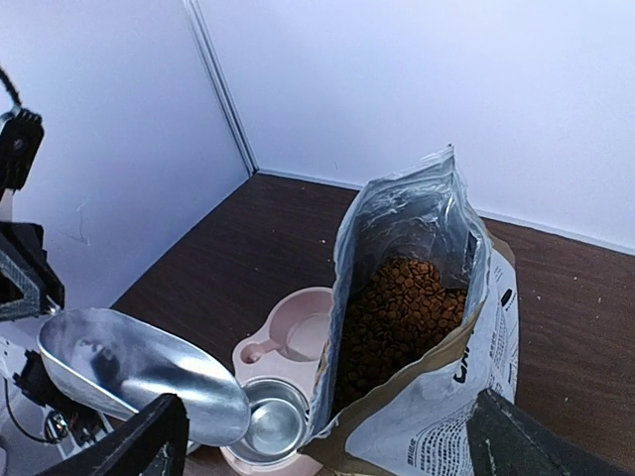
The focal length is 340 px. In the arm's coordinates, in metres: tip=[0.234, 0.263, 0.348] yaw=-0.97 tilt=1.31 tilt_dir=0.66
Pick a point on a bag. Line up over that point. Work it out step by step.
Bag: at (413, 213)
Spot straight below the gripper: (366, 470)
Offset right in the picture ≈ 0.058 m
Offset up in the picture ≈ 0.186 m
Picture right, in the arm's axes = (cos(yaw), sin(yaw)) = (cos(-0.97), sin(-0.97)) = (0.565, -0.825)
Picture up, in the arm's axes = (-sin(yaw), cos(yaw)) = (0.825, 0.565)
Move = offset right × picture right + offset up × picture up = 0.058 × (0.565, -0.825) + 0.186 × (0.825, 0.565) = (0.186, 0.057) m
Target = tip + move = (0.234, 0.263) + (0.186, 0.057) = (0.420, 0.320) m
Distance to move = √(0.186² + 0.057²) = 0.195 m
Lined up to begin with (within 0.02 m)? 0.195 ≥ 0.02, so no
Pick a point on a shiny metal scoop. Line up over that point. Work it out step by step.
Shiny metal scoop: at (109, 361)
Spot straight below the gripper: (366, 470)
Offset right in the picture ≈ -0.114 m
Offset up in the picture ≈ 0.030 m
Picture right, in the arm's axes = (cos(yaw), sin(yaw)) = (cos(-0.97), sin(-0.97)) = (0.565, -0.825)
Picture up, in the arm's axes = (-sin(yaw), cos(yaw)) = (0.825, 0.565)
Move = offset right × picture right + offset up × picture up = -0.114 × (0.565, -0.825) + 0.030 × (0.825, 0.565) = (-0.040, 0.111) m
Target = tip + move = (0.234, 0.263) + (-0.040, 0.111) = (0.194, 0.374) m
Distance to move = √((-0.040)² + 0.111²) = 0.118 m
Lined up to begin with (within 0.02 m)? 0.118 ≥ 0.02, so no
